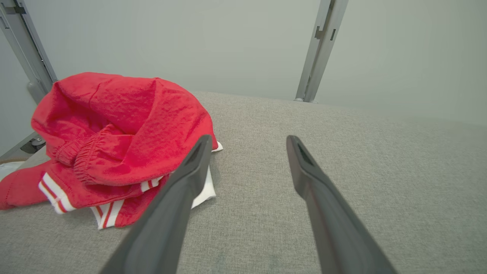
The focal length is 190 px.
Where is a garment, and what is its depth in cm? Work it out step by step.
Pixel: (114, 129)
Edges: (99, 228), (128, 77)
Apparent size = √((128 - 99)² + (228 - 77)²) = 154 px
Physical size ≈ 15.9 cm
Distance = focal length × physical size / apparent size = 190 × 15.9 / 154 = 19.6 cm
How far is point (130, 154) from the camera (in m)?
0.18
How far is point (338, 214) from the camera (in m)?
0.06
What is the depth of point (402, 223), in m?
0.21
